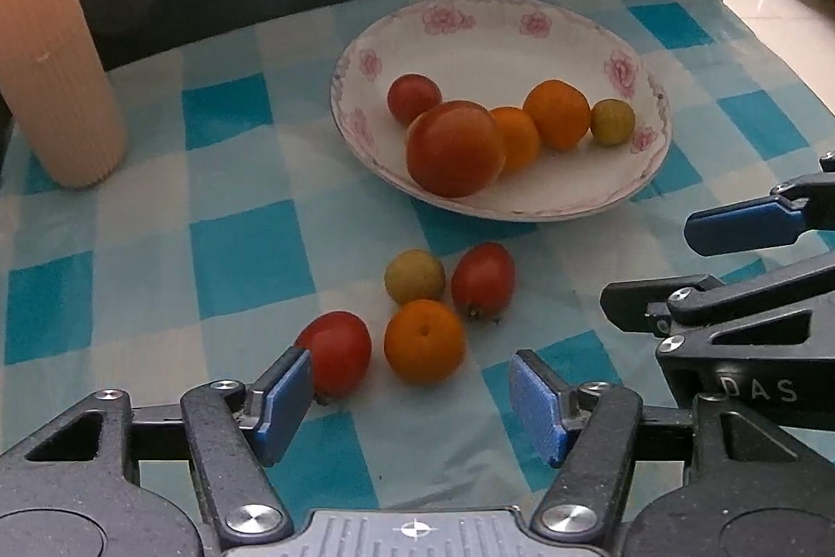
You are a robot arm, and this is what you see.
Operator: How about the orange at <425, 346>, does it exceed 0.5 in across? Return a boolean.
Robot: True
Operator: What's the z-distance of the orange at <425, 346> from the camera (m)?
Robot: I'd estimate 0.196 m.
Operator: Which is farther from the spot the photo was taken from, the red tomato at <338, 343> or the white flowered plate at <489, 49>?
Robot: I think the white flowered plate.
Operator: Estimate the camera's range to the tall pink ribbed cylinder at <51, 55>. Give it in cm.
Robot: About 19.9 cm.
